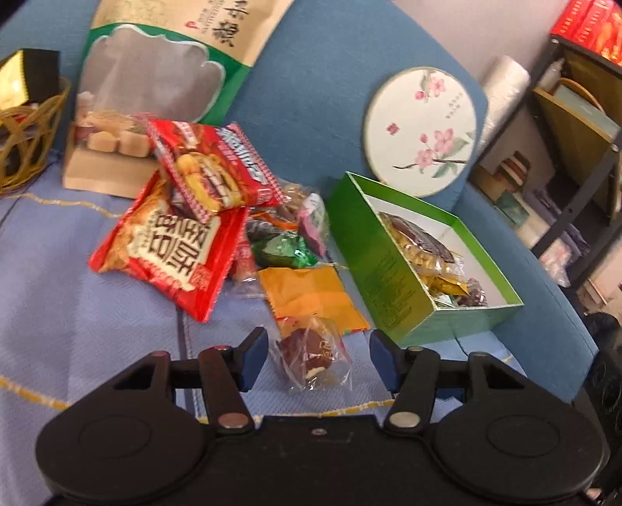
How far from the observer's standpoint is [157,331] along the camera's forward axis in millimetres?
154

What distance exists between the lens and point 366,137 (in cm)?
34.9

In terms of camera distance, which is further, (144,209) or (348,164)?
(348,164)

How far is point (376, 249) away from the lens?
29.0 cm

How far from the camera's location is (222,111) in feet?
0.776

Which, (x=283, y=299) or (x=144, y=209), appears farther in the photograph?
(x=283, y=299)

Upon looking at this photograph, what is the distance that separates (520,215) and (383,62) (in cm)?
54.6

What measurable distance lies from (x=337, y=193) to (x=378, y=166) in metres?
0.077

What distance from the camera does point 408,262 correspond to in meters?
0.279

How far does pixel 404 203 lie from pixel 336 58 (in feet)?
0.776

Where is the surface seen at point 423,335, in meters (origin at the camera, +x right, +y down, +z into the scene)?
(0.104, 0.068, 0.270)

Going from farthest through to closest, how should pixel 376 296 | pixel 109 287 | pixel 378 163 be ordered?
1. pixel 378 163
2. pixel 376 296
3. pixel 109 287

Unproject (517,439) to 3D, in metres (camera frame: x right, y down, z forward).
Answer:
(0.045, 0.039, 0.045)

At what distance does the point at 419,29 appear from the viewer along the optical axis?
0.998ft

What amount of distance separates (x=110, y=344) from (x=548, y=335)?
0.523 metres

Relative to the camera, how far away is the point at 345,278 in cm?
30.8

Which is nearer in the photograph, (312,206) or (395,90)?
(312,206)

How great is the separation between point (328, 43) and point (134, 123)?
23.4 cm

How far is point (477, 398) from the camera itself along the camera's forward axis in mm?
64

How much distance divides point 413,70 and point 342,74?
0.097 meters

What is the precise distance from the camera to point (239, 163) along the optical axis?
207 millimetres

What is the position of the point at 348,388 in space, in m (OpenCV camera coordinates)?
(0.022, 0.090, 0.203)

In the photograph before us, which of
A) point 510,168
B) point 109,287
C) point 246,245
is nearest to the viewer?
point 109,287
